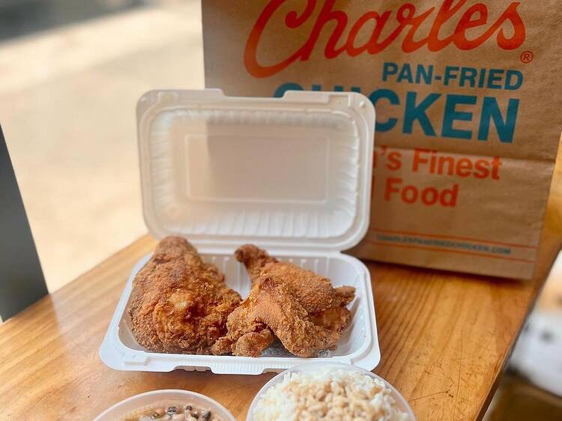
1. The fried chicken piece at (285, 309) or the white foam takeout container at (257, 204), farther from camera?
[A] the fried chicken piece
[B] the white foam takeout container
B
2. What's the camera's distance to the spot at (282, 211)?
[A] 0.18m
[B] 0.83m
[C] 0.39m
B
3. camera to the spot at (312, 207) distance pls
[A] 1.23m
[B] 0.83m
B
4. How far into the scene is the spot at (255, 29), counting from the camera?
[A] 0.76m
[B] 0.20m
[C] 0.31m
[D] 0.49m
A
5. Could you tell me how far apart the white foam takeout container at (257, 204) and the fried chicken piece at (285, 309) really are?
[A] 0.37m
[B] 0.18m
B
